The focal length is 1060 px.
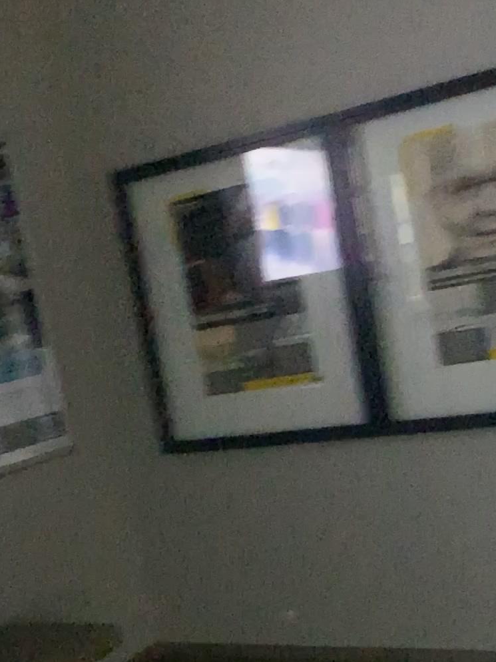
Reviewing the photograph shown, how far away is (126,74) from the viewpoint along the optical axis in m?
4.14

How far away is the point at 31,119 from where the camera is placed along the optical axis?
4.20m

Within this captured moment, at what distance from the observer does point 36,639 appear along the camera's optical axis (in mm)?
3435

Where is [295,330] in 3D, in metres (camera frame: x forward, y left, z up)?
(3.90, -0.18, 0.00)

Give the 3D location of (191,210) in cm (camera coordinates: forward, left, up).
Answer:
(407, 21, 46)

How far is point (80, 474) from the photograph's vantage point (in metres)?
4.14

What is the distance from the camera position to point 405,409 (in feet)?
12.1

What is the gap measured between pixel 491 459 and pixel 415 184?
0.96 m

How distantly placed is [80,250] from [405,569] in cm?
177

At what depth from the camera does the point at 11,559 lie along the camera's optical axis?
3.83m

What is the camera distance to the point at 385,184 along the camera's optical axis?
11.9 feet

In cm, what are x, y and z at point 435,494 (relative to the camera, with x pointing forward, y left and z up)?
(369, -66, -57)

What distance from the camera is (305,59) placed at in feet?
12.3

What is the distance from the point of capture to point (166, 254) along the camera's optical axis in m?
4.15
